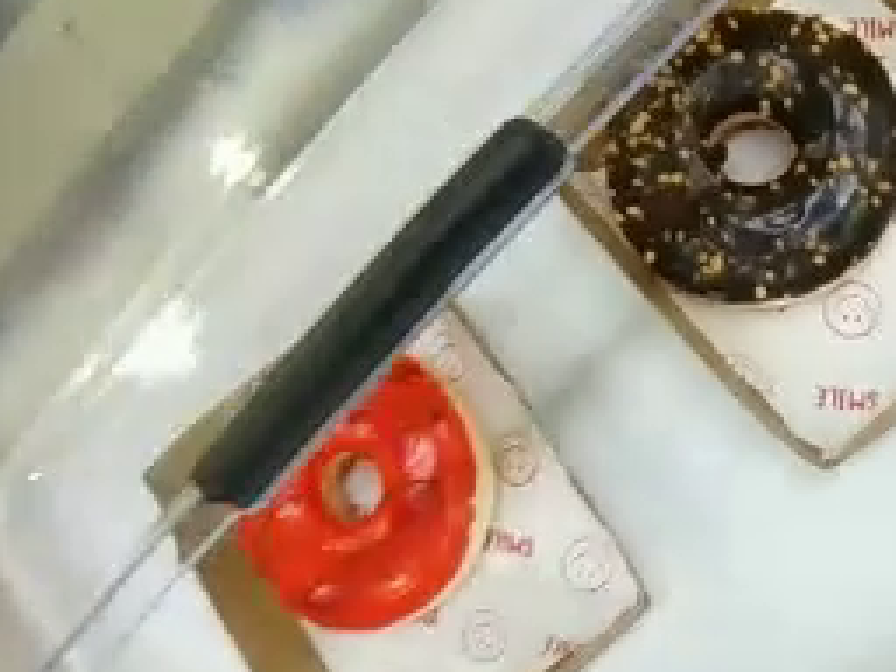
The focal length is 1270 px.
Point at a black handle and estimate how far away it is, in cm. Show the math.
Position in the image: (519, 166)
Edges: (209, 499), (549, 132)
Apparent size = sqrt((549 - 209)**2 + (499 - 132)**2) = 500 px
Physical size ~ 9.2 cm
Depth = focal length * physical size / apparent size = 1270 * 9.2 / 500 = 23.4 cm
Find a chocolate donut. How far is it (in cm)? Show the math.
Position in the image: (729, 239)
Edges: (655, 270), (873, 52)
Apparent size = sqrt((873 - 655)**2 + (270 - 52)**2) = 308 px
Physical size ~ 9.5 cm
Depth = focal length * physical size / apparent size = 1270 * 9.5 / 308 = 39.2 cm
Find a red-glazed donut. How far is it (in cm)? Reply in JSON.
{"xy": [379, 519], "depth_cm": 40.4}
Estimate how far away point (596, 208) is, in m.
0.39
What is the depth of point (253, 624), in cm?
42.0
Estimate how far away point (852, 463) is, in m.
0.39
